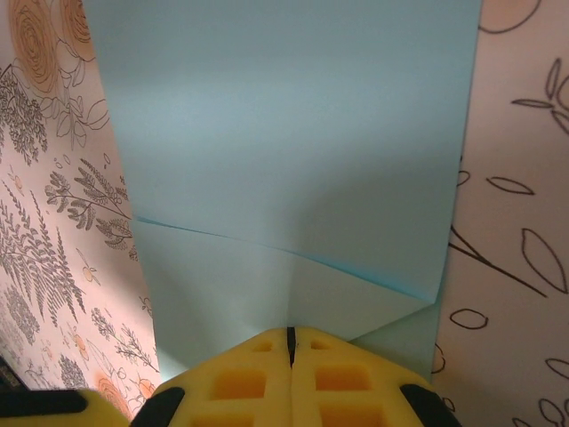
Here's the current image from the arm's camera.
Is the spot at (264, 198) less than 21 cm out from the lens? -> Yes.
which one closer to camera, the spot at (552, 31) or the spot at (45, 276)? Tell me briefly. -> The spot at (552, 31) is in front.
For the spot at (109, 44) and the spot at (472, 288), whose distance to the camera is larger? Tell me briefly. -> I think the spot at (109, 44).
If you stretched a string from the spot at (472, 288) straight to the spot at (45, 276), how long would it be? Tell me briefly. -> I'd say 23.7 cm.
So how far is the spot at (378, 383) from the spot at (264, 198)? Tell me briefly. -> I get 4.7 cm.
what depth is the spot at (378, 383) at
Tell me briefly. -> About 6.3 cm from the camera.
